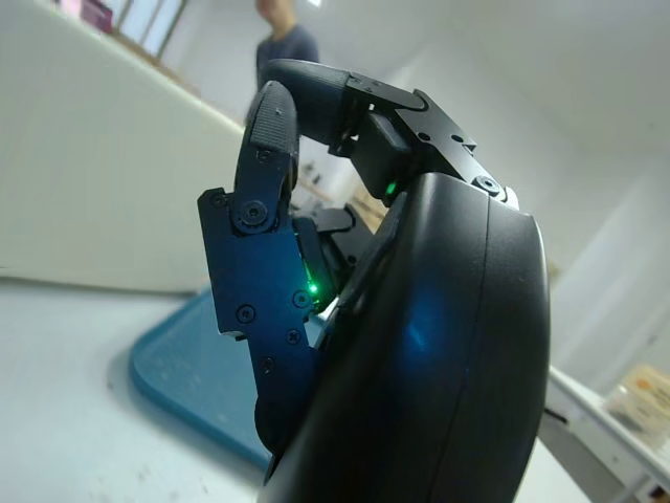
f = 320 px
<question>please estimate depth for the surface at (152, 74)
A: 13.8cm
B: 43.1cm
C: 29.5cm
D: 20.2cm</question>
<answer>D: 20.2cm</answer>
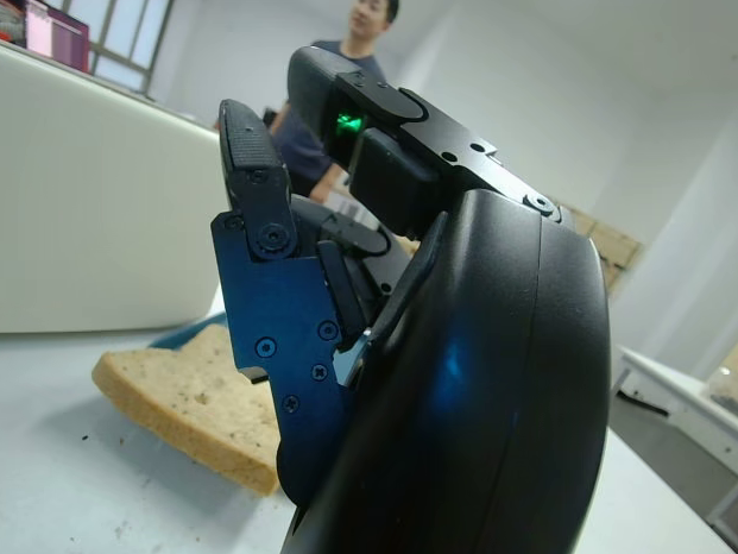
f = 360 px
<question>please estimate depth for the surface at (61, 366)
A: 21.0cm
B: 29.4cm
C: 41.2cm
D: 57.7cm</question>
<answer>A: 21.0cm</answer>
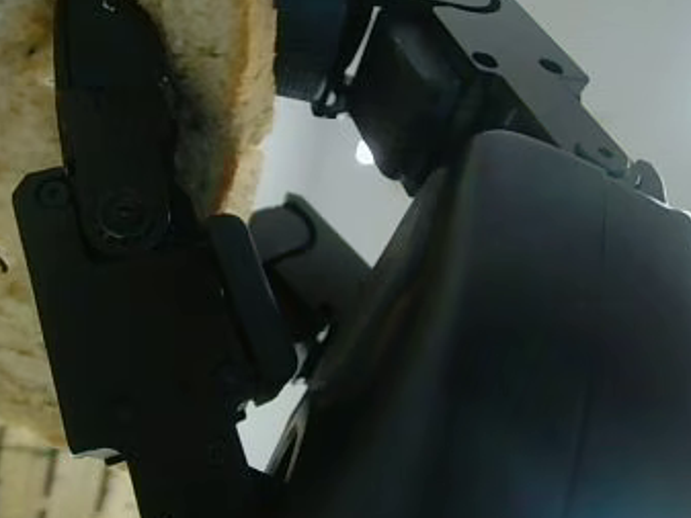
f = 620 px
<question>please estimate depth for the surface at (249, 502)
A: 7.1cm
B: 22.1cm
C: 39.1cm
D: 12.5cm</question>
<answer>A: 7.1cm</answer>
